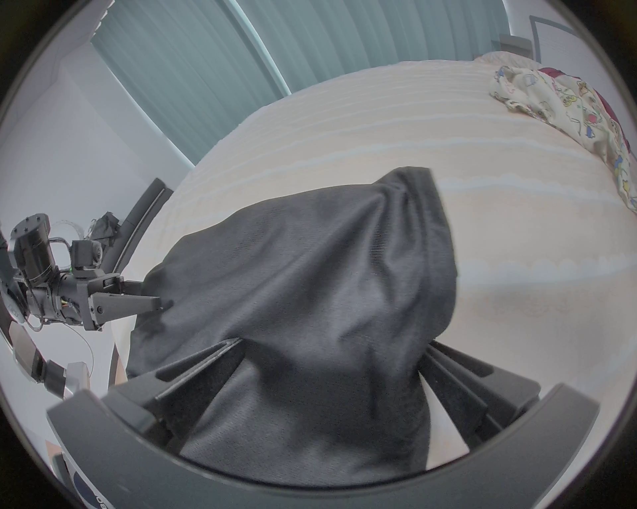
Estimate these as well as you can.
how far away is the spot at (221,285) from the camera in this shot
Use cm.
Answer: 11.7
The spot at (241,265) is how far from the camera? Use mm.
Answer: 119
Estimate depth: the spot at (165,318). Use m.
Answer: 0.129
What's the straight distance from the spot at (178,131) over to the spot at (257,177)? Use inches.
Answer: 88.6
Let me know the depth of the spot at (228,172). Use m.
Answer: 0.336
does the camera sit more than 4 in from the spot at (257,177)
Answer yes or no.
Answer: Yes.
